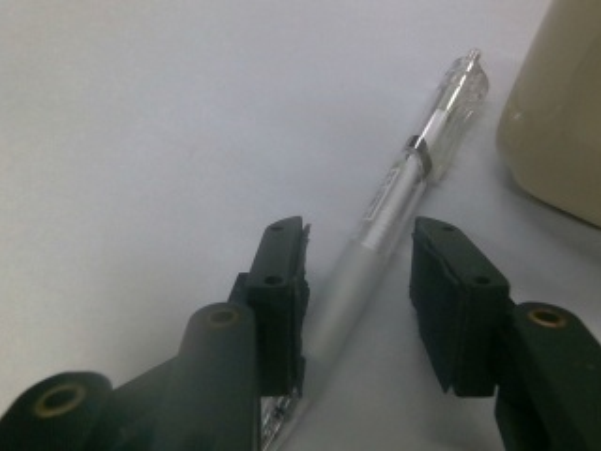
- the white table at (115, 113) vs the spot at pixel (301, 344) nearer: spot at pixel (301, 344)
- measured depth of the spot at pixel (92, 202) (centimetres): 13.2
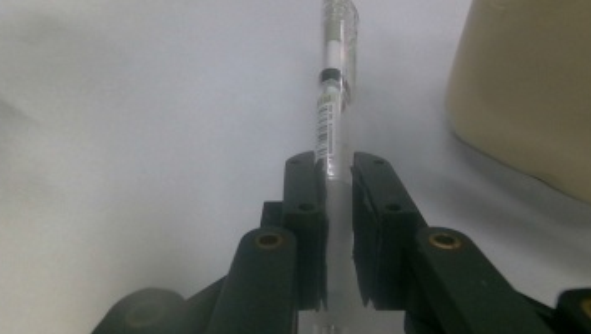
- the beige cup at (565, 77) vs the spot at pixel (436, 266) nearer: spot at pixel (436, 266)
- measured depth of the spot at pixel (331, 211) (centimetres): 8.9
